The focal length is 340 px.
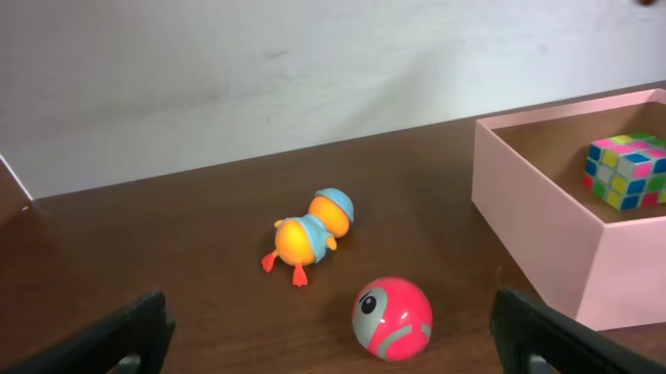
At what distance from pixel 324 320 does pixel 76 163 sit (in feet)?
1.92

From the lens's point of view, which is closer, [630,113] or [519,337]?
[519,337]

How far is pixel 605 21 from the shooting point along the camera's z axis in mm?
560

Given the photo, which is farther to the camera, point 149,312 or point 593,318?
point 593,318

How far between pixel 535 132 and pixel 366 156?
0.865 feet

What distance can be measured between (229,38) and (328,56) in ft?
0.52

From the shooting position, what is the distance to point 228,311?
1.060 ft

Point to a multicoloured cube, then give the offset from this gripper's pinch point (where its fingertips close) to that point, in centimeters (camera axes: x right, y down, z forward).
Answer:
[626,171], offset (28.2, -4.9, 22.6)

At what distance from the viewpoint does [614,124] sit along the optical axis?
35.3 cm

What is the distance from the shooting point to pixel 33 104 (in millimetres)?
559

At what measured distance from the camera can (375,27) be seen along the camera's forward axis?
1.774ft

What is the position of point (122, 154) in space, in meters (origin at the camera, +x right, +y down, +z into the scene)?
(-0.387, -0.062, 0.612)

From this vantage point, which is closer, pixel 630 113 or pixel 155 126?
pixel 630 113

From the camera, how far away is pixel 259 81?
568mm

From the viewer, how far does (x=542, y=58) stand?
22.97 inches

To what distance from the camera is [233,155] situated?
0.63 meters

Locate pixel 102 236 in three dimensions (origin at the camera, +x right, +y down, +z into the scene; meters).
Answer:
(-0.335, 0.070, 0.483)

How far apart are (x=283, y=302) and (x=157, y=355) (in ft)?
0.79
